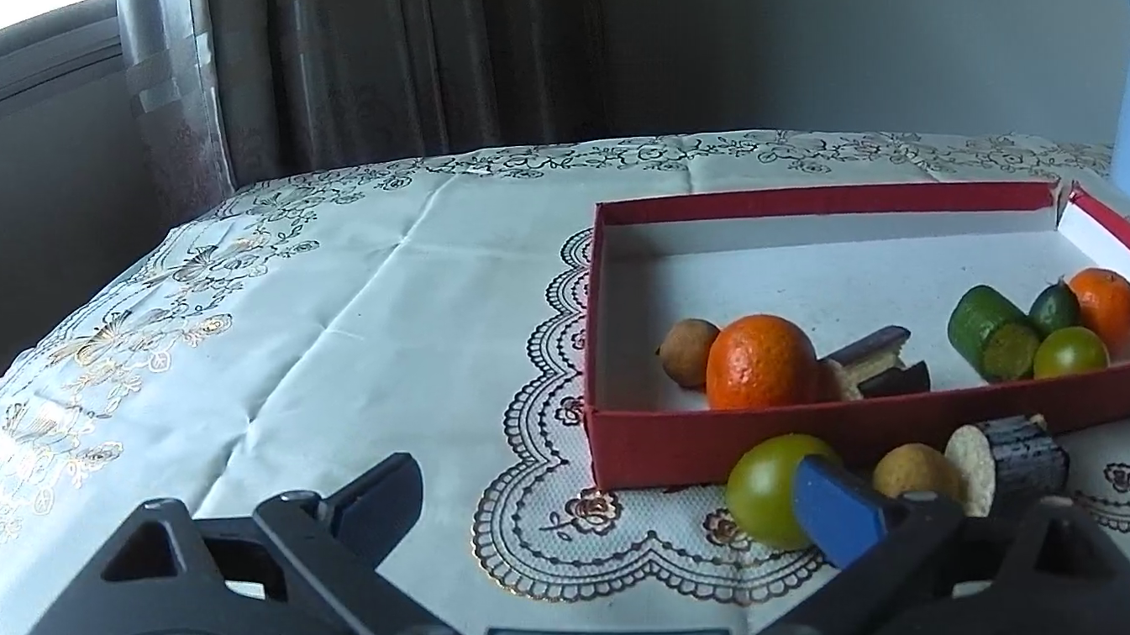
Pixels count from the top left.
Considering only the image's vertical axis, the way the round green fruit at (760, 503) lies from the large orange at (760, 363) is down.
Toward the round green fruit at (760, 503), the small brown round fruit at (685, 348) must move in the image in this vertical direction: down.
